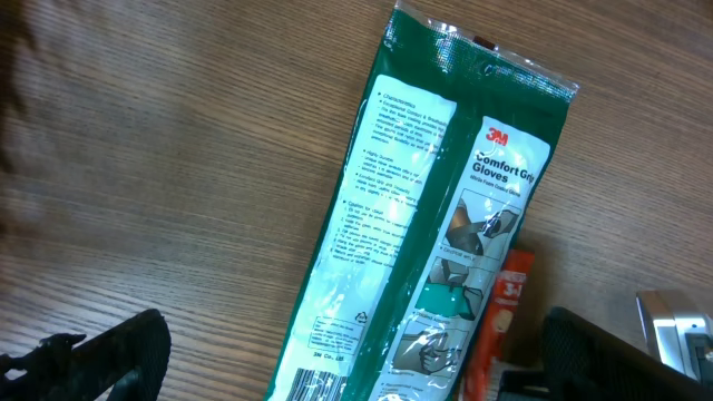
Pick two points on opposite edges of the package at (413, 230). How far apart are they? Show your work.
Actual size ≈ 12.5 cm
Edge pixels: (332, 200), (501, 264)
Size in the image = √((501 - 332)² + (264 - 200)²) = 181 px
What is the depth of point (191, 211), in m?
0.23
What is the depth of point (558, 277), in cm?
27.3
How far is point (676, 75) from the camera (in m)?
0.26
